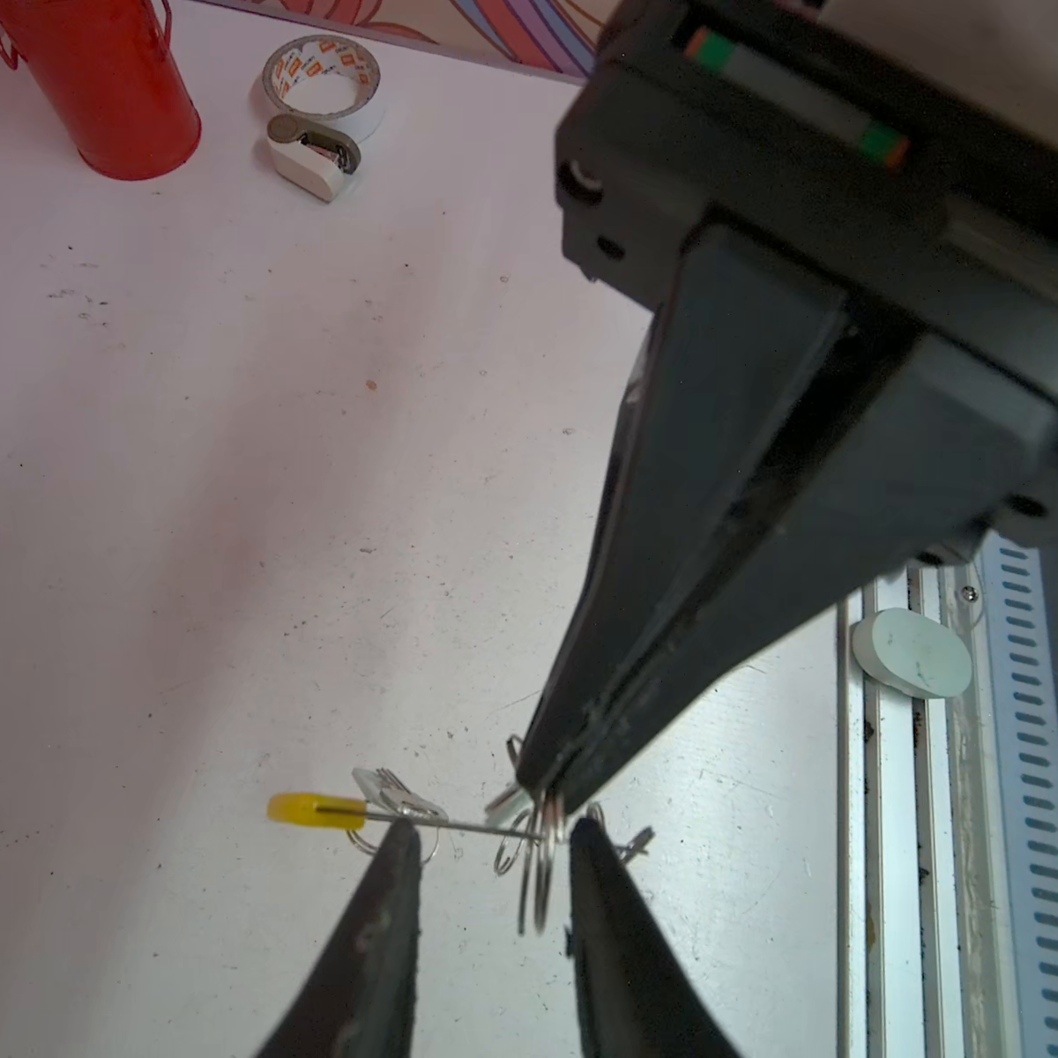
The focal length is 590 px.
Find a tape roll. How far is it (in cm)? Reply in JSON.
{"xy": [324, 71], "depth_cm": 48.9}
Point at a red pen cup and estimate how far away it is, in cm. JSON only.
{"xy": [94, 49], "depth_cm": 37.0}
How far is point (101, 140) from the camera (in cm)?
42.1
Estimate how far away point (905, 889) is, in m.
0.319
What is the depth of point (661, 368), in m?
0.075
